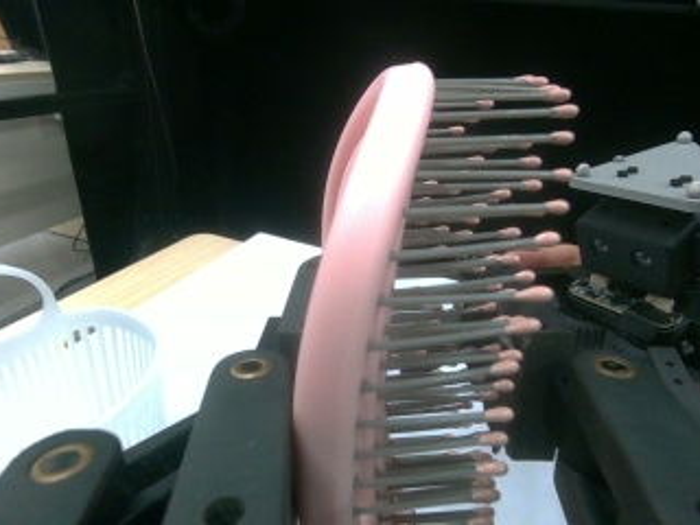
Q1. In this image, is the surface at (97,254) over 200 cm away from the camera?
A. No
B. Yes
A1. A

